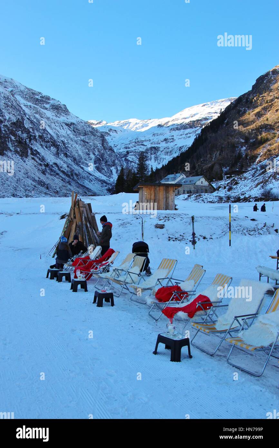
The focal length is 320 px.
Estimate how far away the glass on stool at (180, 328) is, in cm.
567.2
